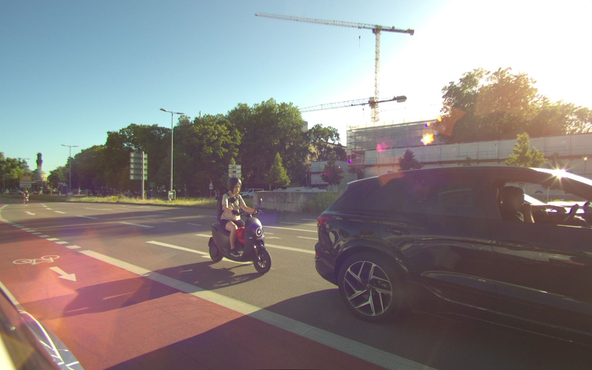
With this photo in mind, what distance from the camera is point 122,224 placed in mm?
13370

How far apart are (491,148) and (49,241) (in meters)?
48.7

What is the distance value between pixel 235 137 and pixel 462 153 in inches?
1678

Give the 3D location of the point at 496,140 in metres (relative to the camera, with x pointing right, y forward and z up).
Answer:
(28.11, 42.13, 5.85)

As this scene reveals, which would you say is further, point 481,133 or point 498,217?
point 481,133

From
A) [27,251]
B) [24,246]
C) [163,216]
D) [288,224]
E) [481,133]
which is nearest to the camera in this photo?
[27,251]

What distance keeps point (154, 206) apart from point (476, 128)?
48.5 m

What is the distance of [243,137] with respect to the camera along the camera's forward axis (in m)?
70.5

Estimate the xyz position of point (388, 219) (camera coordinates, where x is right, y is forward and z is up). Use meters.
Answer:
(1.00, 3.16, -0.36)

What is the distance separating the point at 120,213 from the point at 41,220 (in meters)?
4.56

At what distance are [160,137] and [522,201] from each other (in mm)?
81235

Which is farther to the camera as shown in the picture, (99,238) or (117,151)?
(117,151)

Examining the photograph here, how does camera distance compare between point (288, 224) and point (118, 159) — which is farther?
point (118, 159)

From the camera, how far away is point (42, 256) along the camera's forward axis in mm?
6965

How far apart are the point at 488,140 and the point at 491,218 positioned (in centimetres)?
4787

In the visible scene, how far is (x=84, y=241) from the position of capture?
29.8ft

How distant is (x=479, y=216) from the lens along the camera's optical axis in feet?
9.21

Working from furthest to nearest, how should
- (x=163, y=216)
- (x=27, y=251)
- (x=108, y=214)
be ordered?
(x=108, y=214) → (x=163, y=216) → (x=27, y=251)

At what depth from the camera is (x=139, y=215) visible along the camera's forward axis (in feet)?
58.6

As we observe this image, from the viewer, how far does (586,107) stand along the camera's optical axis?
5534cm

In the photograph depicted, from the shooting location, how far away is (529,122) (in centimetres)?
5120

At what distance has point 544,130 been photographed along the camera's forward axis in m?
45.4

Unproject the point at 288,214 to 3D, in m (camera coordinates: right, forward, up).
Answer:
(-0.14, 16.62, -1.59)
